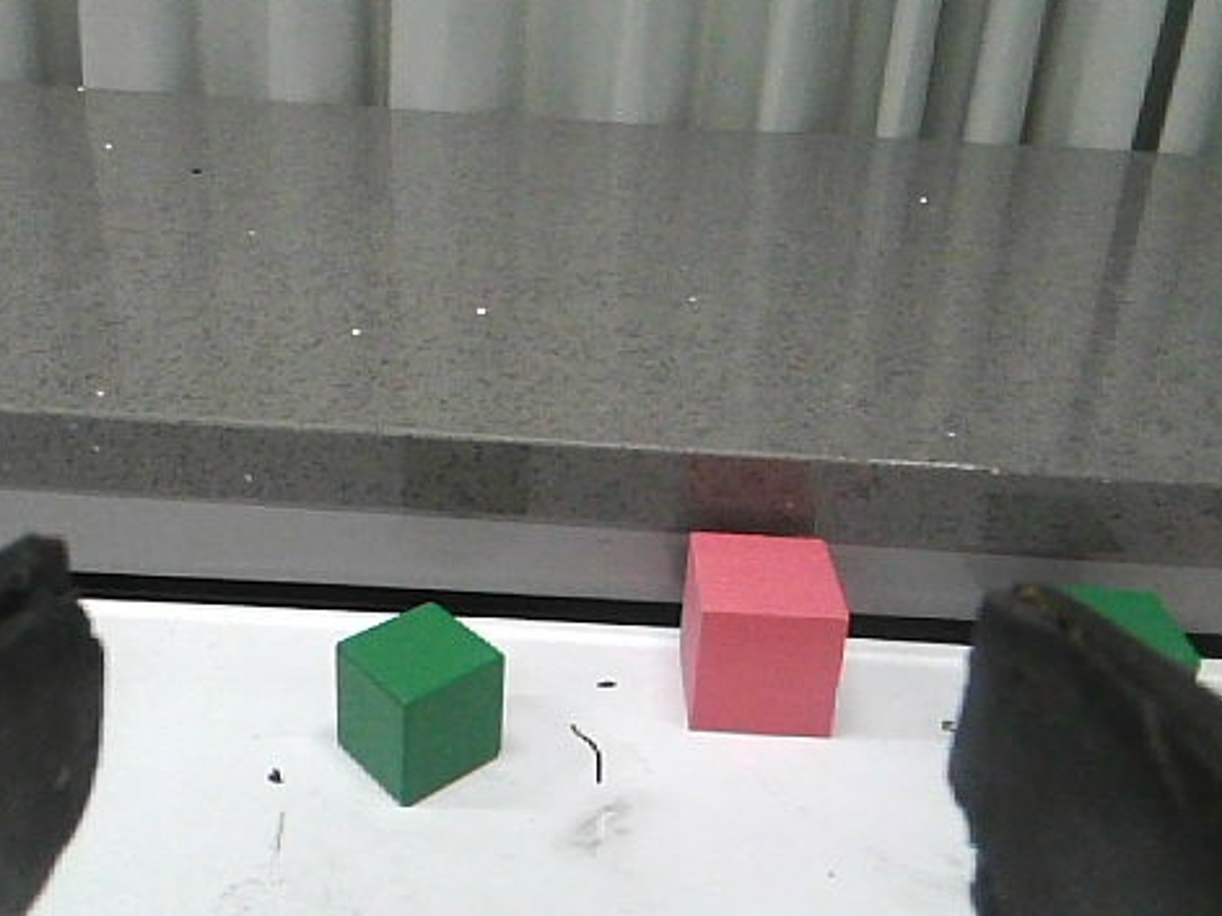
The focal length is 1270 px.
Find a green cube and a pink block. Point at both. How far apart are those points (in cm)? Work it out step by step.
Green cube: at (419, 678), depth ≈ 47.7 cm
Pink block: at (766, 613), depth ≈ 51.0 cm
Gap across the image ≈ 13.7 cm
Depth gap = 51.0 - 47.7 = 3.3 cm
Distance = √(gap across the image² + depth gap²) = √(13.7² + 3.3²) = 14.1 cm
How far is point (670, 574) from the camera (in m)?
0.59
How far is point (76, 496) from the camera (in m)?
0.58
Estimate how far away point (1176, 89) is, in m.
1.14
